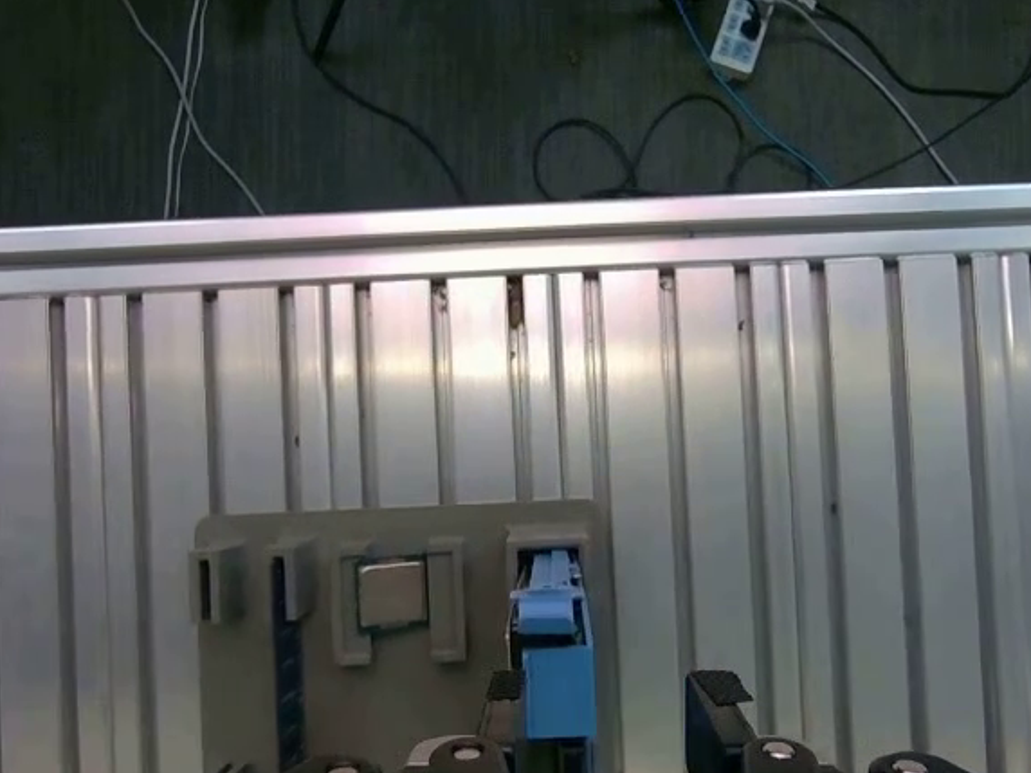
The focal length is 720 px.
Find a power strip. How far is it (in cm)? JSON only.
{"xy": [738, 49], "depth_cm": 122.3}
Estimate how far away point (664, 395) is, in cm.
37.5
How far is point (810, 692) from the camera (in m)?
0.371
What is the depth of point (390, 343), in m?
0.374
